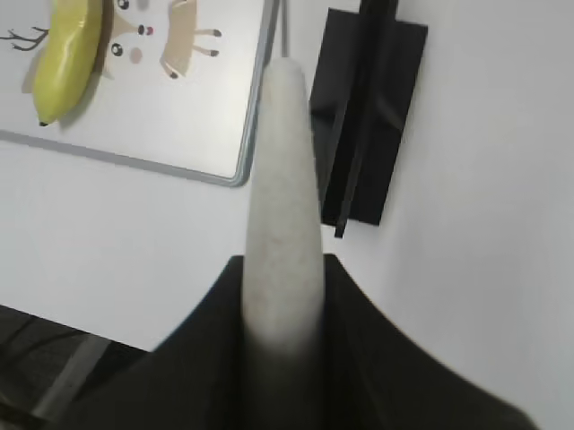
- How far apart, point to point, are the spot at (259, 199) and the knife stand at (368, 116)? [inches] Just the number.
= 5.8
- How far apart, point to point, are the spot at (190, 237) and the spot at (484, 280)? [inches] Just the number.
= 9.7
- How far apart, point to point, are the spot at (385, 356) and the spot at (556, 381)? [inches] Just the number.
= 14.2
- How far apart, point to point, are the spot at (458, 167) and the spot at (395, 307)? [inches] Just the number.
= 4.9
